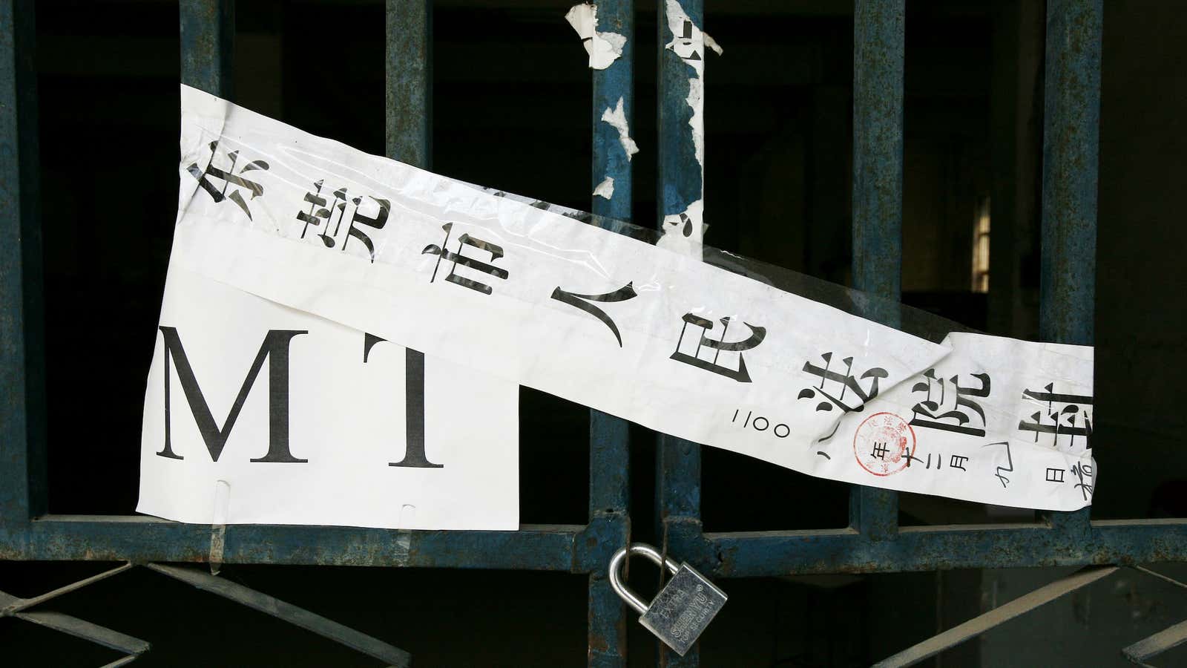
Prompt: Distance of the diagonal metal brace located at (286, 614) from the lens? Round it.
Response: 71 cm

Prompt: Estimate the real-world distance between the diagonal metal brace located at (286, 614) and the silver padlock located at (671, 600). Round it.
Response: 25 cm

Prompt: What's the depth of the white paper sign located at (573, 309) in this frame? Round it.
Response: 71 cm

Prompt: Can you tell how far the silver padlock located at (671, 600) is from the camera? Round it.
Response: 69 cm

